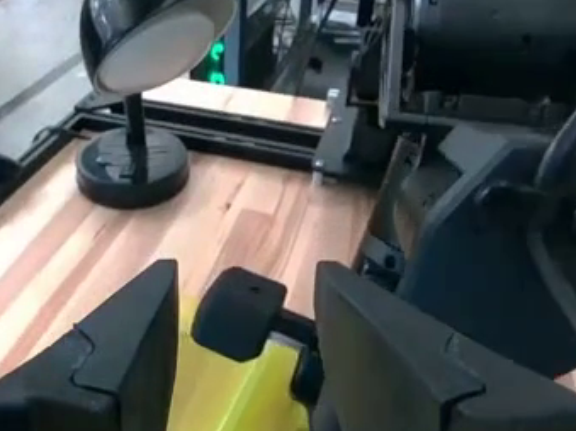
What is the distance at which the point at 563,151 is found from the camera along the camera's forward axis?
0.552 feet

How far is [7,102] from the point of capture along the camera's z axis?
2.392 m

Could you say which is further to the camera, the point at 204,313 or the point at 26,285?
the point at 26,285

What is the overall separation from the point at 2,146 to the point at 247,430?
6.964 feet

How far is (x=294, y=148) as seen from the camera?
0.653 metres

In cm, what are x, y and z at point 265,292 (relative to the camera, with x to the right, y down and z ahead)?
(-1.3, 4.1, 29.6)

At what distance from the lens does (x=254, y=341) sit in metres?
0.278

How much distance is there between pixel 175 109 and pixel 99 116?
0.100m

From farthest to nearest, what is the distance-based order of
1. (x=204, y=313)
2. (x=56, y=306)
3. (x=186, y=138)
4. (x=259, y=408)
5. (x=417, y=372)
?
(x=186, y=138) → (x=56, y=306) → (x=259, y=408) → (x=204, y=313) → (x=417, y=372)

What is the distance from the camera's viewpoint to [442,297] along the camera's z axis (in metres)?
0.181

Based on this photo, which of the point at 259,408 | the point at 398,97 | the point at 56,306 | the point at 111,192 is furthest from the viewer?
the point at 111,192

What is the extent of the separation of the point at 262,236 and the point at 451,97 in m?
0.338

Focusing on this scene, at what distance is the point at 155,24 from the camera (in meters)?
0.358

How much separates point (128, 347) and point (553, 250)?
145 millimetres

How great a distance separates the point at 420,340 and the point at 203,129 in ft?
2.037

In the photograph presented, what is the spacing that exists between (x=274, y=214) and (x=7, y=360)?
0.290 meters

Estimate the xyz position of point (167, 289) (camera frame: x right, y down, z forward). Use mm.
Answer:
(-20, 12, 90)

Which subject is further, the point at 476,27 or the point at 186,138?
the point at 186,138

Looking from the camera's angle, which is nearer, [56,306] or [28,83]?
[56,306]

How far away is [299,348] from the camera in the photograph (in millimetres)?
295

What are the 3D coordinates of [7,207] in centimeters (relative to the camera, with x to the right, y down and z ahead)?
(-29.7, -0.8, 54.5)

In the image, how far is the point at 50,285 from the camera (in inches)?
18.42

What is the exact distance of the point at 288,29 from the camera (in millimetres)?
2381
